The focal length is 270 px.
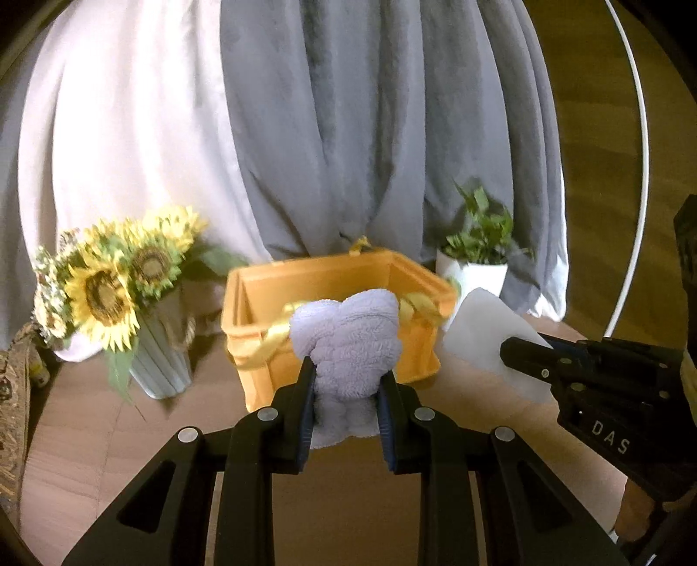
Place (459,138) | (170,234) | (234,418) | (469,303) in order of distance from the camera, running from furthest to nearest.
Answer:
(459,138)
(234,418)
(170,234)
(469,303)

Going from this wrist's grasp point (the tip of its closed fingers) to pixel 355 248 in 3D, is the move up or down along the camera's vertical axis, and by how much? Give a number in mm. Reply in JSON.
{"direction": "up", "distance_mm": 116}

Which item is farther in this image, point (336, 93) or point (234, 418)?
point (336, 93)

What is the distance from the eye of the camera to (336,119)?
1.208ft

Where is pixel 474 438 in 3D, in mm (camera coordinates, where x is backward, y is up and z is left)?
(-70, -45, -41)

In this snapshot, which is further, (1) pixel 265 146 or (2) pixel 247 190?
(2) pixel 247 190

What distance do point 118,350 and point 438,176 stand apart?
602 mm

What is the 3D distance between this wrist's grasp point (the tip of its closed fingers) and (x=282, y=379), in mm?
204

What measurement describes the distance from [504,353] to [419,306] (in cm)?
15.7

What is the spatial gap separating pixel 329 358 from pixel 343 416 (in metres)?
0.026

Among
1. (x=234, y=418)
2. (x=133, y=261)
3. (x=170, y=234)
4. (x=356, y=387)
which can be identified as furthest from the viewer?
(x=234, y=418)

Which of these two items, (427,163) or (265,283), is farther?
(427,163)

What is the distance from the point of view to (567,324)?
499mm

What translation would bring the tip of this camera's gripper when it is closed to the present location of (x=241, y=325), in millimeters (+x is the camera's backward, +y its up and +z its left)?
(-159, 2, 118)

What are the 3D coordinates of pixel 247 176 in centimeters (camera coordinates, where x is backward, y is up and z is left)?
(-43.7, 22.1, 18.2)

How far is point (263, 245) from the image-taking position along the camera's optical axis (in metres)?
0.513

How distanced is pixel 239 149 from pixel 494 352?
0.489 metres

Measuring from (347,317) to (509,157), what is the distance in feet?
1.738

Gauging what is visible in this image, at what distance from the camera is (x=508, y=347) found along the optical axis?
0.459 ft

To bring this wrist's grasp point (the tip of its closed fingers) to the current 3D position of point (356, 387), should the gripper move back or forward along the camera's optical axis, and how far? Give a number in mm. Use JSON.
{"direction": "back", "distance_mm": 31}

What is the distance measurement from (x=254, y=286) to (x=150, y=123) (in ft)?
1.111

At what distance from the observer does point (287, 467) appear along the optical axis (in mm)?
64

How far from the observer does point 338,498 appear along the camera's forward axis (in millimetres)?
221

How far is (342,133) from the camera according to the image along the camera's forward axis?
0.386 m

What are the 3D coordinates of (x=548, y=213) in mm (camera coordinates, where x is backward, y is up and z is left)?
(-408, 167, -408)

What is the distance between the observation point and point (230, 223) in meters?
0.404

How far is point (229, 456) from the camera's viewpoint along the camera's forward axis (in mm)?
58
